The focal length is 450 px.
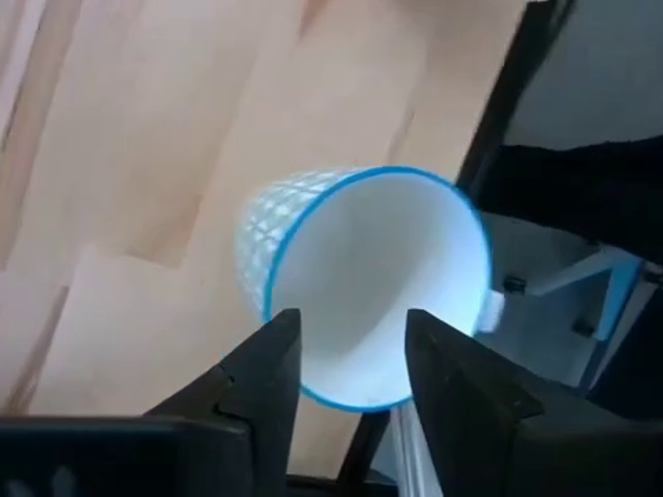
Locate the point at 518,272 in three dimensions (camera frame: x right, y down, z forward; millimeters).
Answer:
(590, 77, 1426)

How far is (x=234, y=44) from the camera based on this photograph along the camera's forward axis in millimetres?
213

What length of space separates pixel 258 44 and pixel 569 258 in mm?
1519

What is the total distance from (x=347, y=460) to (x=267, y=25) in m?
0.259

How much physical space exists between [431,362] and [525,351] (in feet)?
5.475

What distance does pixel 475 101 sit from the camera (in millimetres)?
272

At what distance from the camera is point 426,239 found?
0.166 metres

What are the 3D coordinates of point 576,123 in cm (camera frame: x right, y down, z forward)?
(77.8, -39.7, 143.7)

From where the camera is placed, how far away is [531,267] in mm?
1440

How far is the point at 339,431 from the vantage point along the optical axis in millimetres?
284

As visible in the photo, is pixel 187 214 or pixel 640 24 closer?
pixel 187 214

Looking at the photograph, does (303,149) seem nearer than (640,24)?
Yes

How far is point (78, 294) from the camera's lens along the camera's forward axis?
0.208 meters

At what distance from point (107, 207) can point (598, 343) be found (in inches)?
74.10

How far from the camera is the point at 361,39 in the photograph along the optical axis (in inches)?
9.33

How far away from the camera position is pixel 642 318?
1568 mm

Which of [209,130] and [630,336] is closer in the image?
[209,130]
